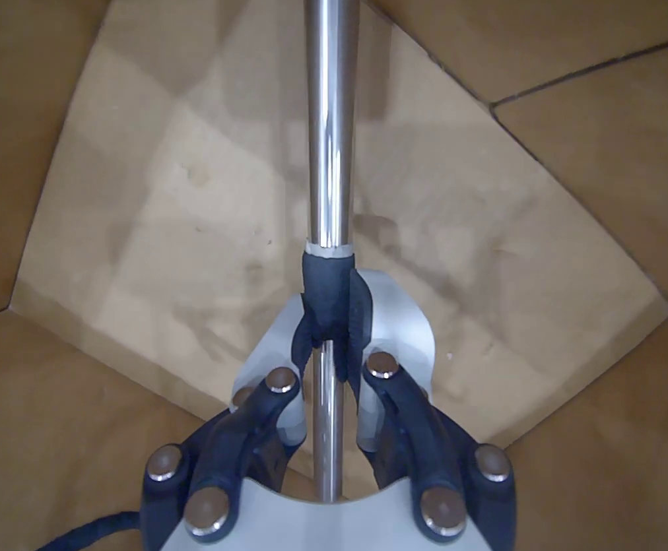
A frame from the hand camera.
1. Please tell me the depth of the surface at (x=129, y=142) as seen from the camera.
13.8 cm
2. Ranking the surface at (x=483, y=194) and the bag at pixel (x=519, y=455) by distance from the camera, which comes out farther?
Not in view
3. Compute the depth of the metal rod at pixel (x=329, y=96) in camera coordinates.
8.6 cm
